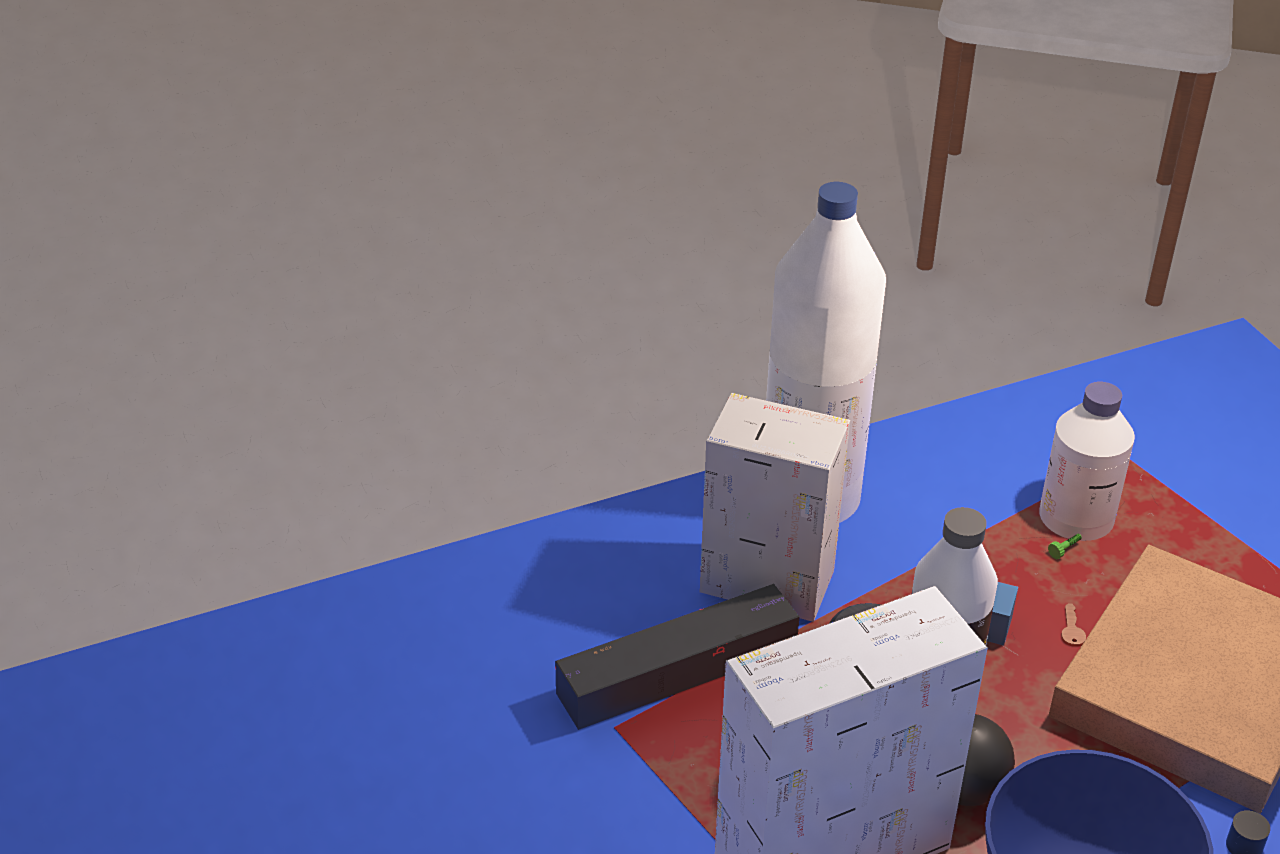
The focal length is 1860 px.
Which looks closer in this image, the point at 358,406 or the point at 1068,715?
the point at 1068,715

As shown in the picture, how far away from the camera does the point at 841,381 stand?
1492 mm

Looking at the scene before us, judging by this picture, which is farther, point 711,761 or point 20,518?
point 20,518

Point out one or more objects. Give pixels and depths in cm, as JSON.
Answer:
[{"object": "key", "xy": [1072, 629], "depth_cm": 149.8}]

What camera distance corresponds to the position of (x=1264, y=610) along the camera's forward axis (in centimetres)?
147.2

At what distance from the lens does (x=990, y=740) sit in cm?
132.9

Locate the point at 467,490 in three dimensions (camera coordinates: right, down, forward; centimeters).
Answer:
(-25.0, 9.2, 269.8)

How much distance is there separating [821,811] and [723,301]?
188.9 cm

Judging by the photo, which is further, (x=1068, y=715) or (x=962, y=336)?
(x=962, y=336)

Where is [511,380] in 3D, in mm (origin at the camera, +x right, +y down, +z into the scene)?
(-200, -72, 2895)

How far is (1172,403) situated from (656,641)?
594mm

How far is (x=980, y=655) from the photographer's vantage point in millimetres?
1201

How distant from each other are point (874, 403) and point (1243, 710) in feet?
4.90

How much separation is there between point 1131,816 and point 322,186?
2301mm

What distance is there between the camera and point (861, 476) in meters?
1.59

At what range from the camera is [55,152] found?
11.127 feet

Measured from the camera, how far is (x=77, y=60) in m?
3.65

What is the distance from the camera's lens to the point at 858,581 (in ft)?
5.06
